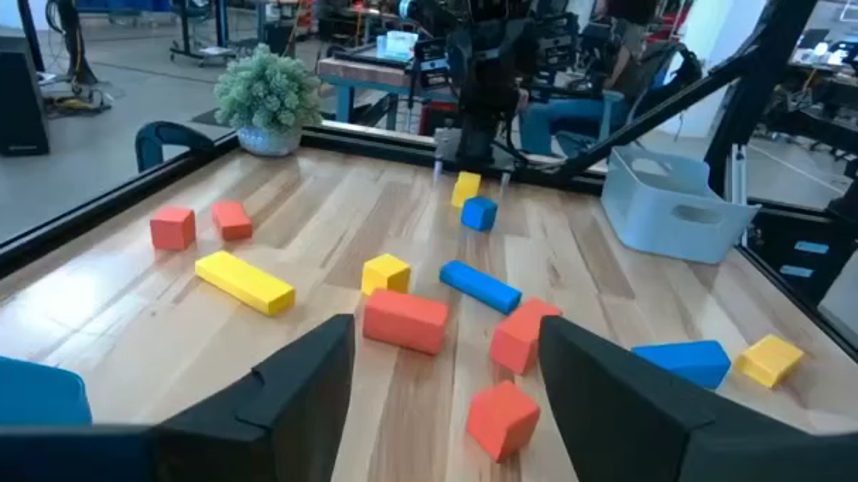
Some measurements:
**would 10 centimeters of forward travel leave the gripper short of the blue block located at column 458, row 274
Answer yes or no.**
yes

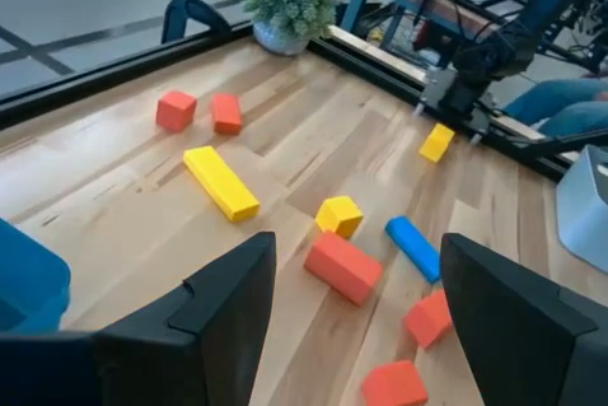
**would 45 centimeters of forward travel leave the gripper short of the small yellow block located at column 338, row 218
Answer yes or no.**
no

